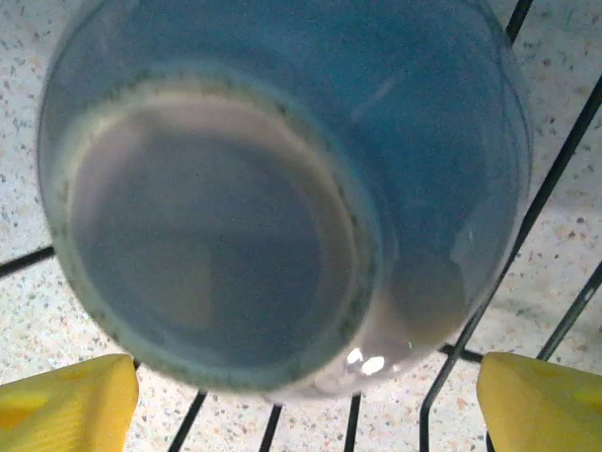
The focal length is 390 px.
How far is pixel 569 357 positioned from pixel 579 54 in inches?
4.25

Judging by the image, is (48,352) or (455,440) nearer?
(455,440)

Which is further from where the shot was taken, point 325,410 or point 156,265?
point 325,410

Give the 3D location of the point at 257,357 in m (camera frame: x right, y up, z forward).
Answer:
(-0.007, -0.021, 0.062)

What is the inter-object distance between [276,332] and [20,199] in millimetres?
165

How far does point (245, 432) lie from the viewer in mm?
191

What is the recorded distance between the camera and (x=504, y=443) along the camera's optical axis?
82mm

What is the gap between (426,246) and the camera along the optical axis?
2.42 inches

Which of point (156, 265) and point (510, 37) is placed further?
point (510, 37)

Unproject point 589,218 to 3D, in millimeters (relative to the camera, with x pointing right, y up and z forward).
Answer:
(97, 2, 128)

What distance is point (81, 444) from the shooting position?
72mm

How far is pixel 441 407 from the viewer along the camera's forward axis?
16.4 centimetres

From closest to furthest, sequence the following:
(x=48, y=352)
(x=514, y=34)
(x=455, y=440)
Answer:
1. (x=514, y=34)
2. (x=455, y=440)
3. (x=48, y=352)

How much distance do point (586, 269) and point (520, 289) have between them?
0.022 m

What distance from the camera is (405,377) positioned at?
0.162m

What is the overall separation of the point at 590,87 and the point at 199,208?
125 mm

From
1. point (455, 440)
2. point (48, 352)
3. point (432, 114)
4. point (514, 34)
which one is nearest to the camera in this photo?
point (432, 114)

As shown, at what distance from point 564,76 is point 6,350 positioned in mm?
277

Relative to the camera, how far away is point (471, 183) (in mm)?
63

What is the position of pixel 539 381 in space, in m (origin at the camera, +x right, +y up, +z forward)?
(0.046, -0.030, 0.073)

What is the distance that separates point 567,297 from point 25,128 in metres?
0.221

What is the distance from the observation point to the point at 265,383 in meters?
0.062

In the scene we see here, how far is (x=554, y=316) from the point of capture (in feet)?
0.464
